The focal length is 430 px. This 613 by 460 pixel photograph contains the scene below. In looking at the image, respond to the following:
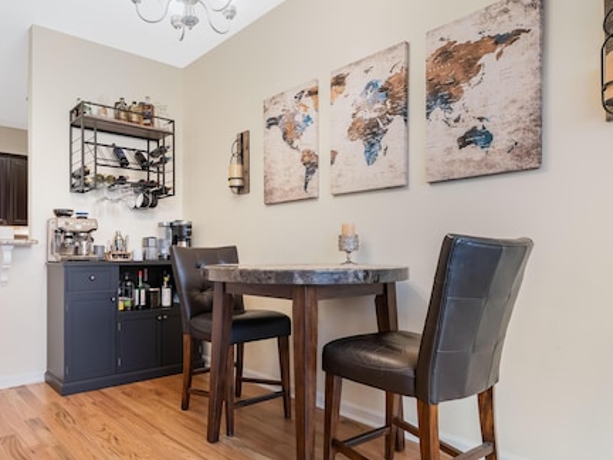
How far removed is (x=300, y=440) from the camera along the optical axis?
5.27 ft

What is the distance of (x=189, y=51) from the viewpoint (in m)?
3.63

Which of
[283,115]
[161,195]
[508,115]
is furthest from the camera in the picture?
[161,195]

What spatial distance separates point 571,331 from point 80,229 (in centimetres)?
295

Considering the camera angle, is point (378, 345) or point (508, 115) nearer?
point (378, 345)

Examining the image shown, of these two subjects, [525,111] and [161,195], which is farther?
[161,195]

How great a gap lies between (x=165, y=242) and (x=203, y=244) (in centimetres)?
32

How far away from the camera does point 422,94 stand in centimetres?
226

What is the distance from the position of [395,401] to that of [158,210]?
256cm

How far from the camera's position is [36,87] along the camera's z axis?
3.01 metres

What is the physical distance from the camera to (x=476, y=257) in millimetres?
1333

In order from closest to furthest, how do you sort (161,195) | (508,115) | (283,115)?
(508,115)
(283,115)
(161,195)

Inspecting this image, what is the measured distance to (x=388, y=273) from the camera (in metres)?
1.82

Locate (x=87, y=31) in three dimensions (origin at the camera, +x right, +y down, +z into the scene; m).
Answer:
(-1.66, -1.49, 3.19)

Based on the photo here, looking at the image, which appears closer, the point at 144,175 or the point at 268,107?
the point at 268,107

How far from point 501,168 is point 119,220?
2740mm

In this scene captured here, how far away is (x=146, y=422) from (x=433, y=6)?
2.58m

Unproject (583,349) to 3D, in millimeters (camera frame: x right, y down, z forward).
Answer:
(1026, 456, 1751)

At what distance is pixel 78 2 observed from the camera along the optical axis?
9.23 ft

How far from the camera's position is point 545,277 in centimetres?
185

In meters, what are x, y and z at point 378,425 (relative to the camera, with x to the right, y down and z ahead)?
(0.37, 1.05, 2.33)

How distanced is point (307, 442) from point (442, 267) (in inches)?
32.8

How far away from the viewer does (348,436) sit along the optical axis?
7.23ft
